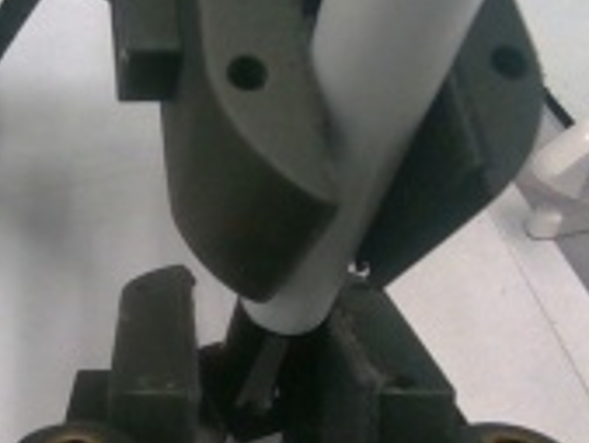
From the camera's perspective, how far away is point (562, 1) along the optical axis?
0.269 m

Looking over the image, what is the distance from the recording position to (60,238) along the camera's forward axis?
0.912 feet

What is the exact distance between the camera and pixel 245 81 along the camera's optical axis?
0.086 metres

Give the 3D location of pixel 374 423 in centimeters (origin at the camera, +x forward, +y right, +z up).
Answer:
(7.0, 0.7, -1.9)

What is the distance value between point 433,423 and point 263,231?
0.029 metres

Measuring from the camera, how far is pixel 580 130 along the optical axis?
9.26 inches

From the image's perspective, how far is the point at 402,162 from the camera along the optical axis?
0.095m

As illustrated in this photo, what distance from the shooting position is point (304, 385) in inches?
3.48

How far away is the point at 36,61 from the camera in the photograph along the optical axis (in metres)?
0.373

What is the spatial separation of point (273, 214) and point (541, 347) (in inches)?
6.30

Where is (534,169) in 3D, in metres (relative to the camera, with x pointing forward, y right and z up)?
(0.239, 0.070, 0.015)

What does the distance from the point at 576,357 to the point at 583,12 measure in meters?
0.112

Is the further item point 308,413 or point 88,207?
point 88,207

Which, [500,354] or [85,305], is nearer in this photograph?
[500,354]

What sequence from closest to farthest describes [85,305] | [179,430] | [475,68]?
[179,430]
[475,68]
[85,305]

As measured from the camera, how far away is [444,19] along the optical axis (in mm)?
79

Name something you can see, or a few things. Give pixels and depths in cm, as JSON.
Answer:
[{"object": "small white peg", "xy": [559, 169], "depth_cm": 23.4}]

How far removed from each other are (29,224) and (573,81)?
19.5 centimetres
